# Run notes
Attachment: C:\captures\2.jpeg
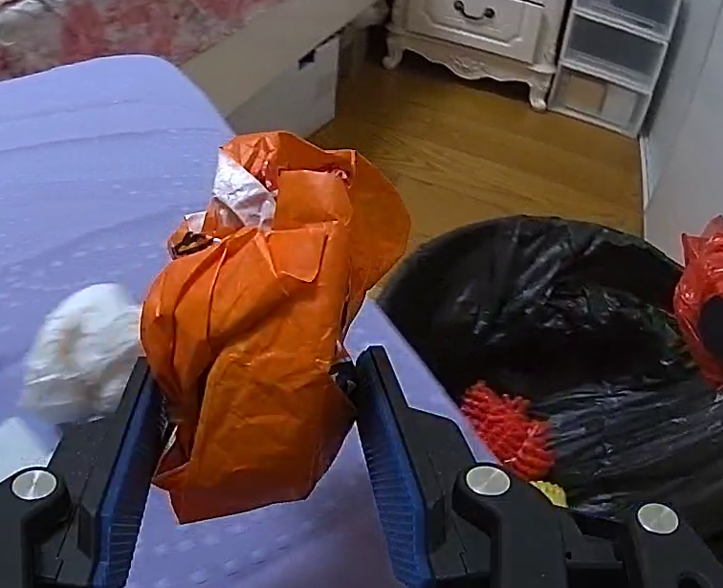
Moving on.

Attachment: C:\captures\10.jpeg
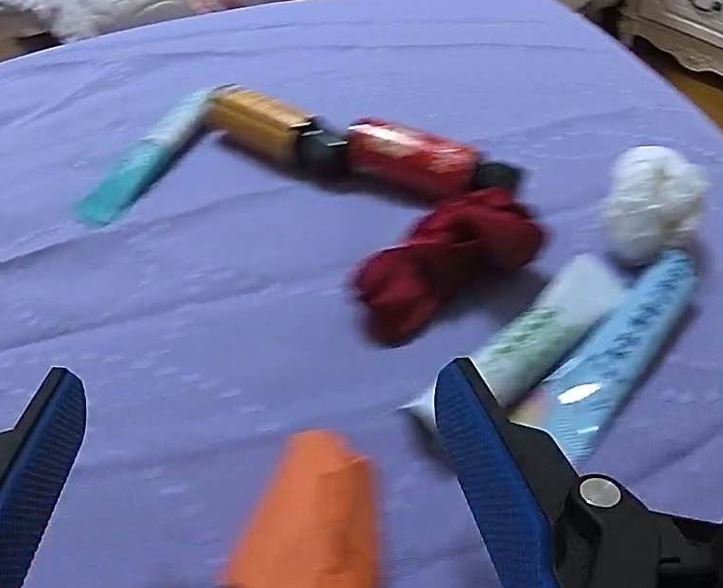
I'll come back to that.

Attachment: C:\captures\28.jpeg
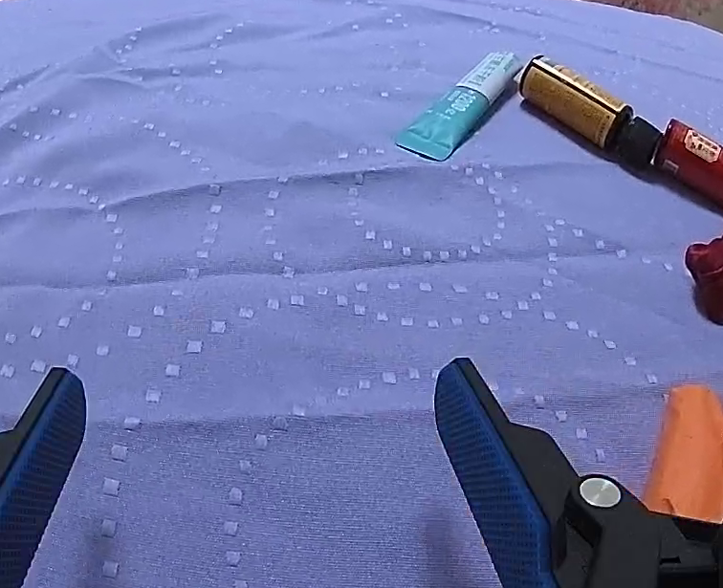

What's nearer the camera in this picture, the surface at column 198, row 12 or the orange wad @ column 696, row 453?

orange wad @ column 696, row 453

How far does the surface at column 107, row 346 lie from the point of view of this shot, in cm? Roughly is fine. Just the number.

16

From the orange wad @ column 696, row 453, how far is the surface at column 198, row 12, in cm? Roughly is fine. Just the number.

33

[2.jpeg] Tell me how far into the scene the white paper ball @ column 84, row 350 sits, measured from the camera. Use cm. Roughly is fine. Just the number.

16

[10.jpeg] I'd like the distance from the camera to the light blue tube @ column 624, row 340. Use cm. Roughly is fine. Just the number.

17

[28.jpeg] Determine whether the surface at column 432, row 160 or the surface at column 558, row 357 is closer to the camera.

surface at column 558, row 357

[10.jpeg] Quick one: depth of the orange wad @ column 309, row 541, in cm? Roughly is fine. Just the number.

13

